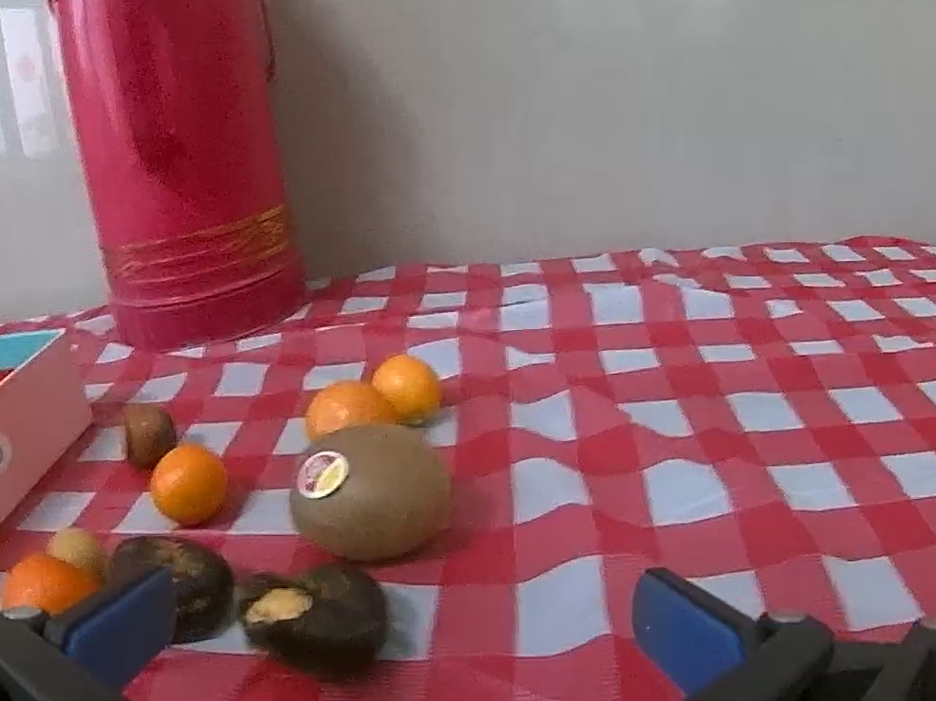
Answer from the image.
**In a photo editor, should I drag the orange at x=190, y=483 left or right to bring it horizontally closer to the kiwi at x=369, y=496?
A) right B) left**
A

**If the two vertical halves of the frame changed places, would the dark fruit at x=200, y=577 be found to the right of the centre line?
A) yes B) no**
A

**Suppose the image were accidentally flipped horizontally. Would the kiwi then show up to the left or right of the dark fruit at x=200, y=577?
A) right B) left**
B

